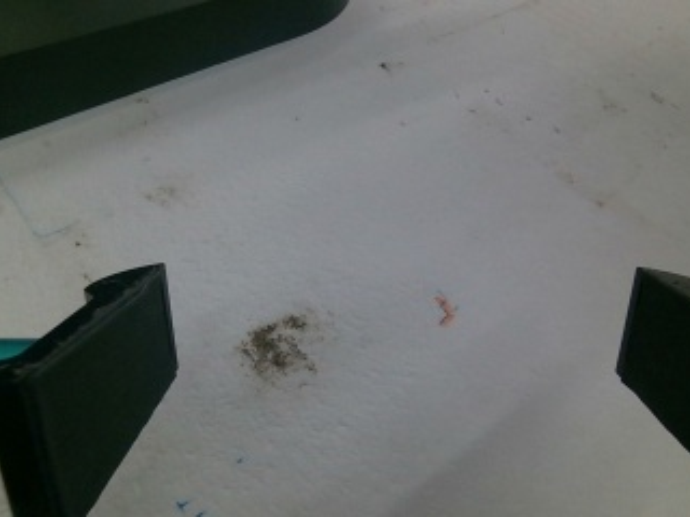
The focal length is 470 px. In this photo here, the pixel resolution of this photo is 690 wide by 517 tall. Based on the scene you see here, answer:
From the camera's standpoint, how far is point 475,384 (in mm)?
141

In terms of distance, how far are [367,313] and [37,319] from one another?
0.321 feet

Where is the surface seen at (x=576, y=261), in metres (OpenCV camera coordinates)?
(0.087, 0.001, 0.173)

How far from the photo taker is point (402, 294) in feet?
0.51

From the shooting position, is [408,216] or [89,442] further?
[408,216]

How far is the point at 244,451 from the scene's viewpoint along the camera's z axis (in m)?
0.12

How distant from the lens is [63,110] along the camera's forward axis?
184 millimetres

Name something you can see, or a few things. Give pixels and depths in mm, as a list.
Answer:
- small pink scrap [447,309]: 155 mm

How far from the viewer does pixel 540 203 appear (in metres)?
0.19

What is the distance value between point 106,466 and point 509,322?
124 mm

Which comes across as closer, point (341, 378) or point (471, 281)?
point (341, 378)

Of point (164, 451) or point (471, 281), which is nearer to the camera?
point (164, 451)

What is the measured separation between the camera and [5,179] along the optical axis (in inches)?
6.43

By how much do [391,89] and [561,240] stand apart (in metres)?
0.10

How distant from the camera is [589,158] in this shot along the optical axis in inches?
8.24

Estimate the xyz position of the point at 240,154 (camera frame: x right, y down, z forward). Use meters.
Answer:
(-0.041, -0.041, 0.185)

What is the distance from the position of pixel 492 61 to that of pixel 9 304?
240mm

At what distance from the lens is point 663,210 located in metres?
0.20
